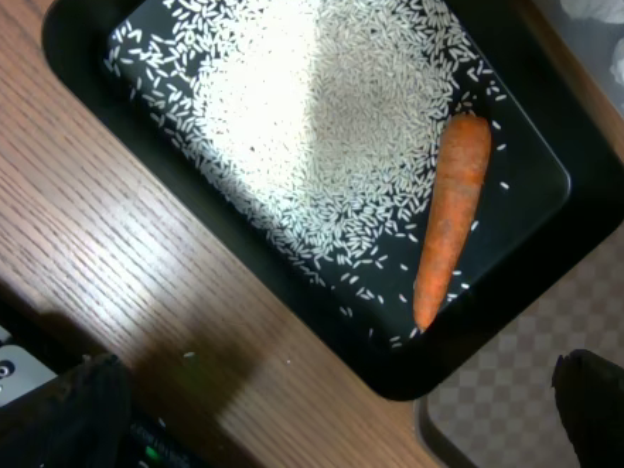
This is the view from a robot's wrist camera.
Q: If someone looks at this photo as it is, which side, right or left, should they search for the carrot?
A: right
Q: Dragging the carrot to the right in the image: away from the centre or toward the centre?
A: away from the centre
